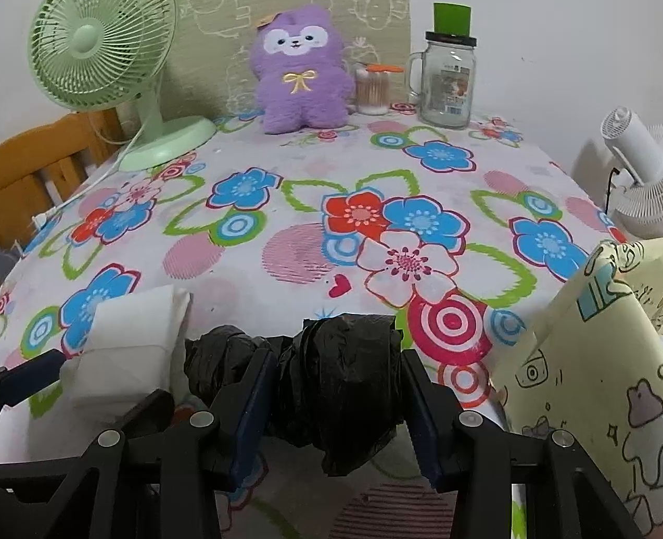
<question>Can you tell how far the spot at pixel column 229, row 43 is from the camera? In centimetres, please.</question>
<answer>42.5</answer>
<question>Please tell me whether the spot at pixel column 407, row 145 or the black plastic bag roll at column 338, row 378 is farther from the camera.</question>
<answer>spot at pixel column 407, row 145</answer>
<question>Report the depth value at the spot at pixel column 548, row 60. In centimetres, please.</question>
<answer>41.8</answer>
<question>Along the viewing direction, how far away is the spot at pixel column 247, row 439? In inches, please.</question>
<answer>2.9</answer>
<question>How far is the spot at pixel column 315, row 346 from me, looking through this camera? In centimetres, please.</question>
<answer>9.8</answer>
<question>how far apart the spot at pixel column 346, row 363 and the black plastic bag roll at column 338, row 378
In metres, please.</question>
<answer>0.005</answer>
